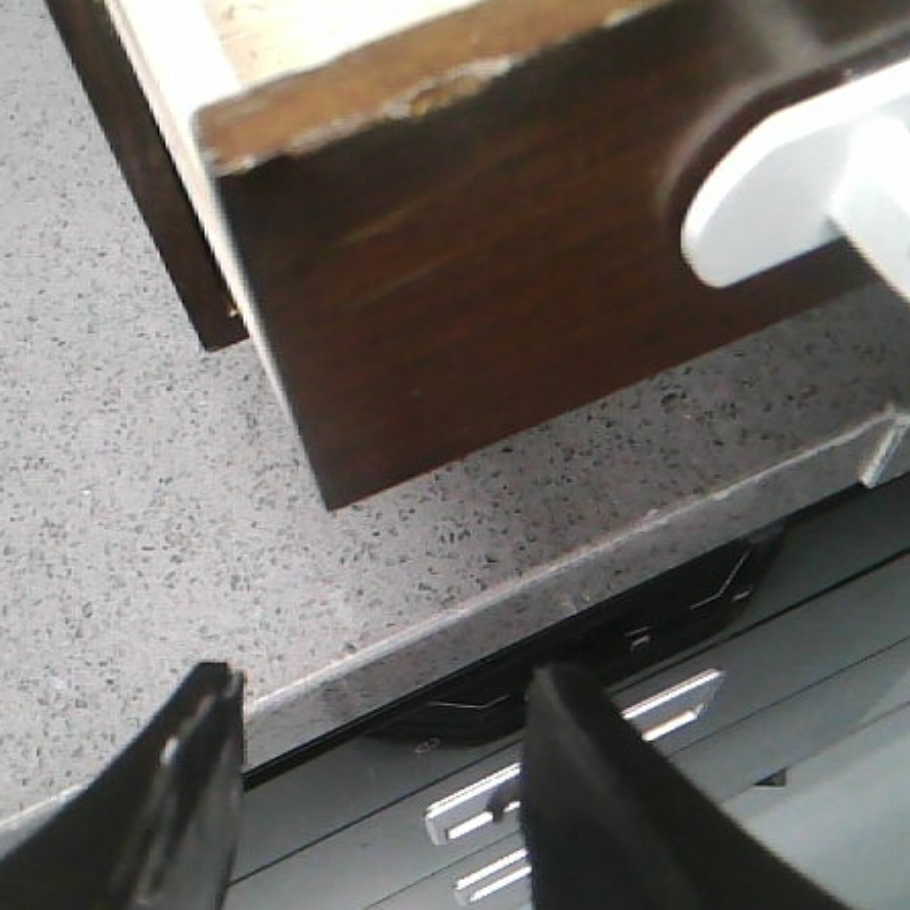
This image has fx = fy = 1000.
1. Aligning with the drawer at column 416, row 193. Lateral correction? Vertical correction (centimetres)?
0.4 cm to the right, 6.0 cm up.
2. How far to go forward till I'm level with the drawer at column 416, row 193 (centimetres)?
1.1 cm.
